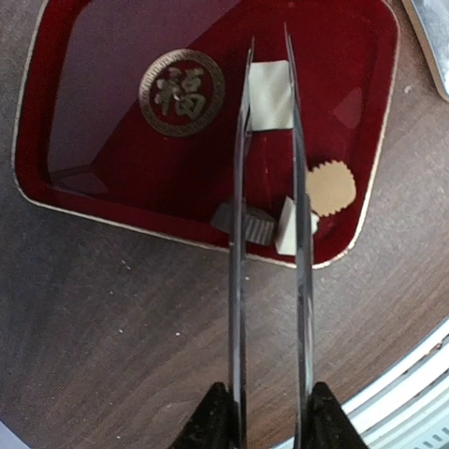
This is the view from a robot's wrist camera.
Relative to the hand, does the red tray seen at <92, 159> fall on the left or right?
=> left
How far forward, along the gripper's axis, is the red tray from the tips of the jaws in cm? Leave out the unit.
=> 12.7
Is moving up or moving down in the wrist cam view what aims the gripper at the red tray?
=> up
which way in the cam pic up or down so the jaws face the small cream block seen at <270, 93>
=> up
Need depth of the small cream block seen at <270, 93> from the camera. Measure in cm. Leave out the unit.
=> 14.5
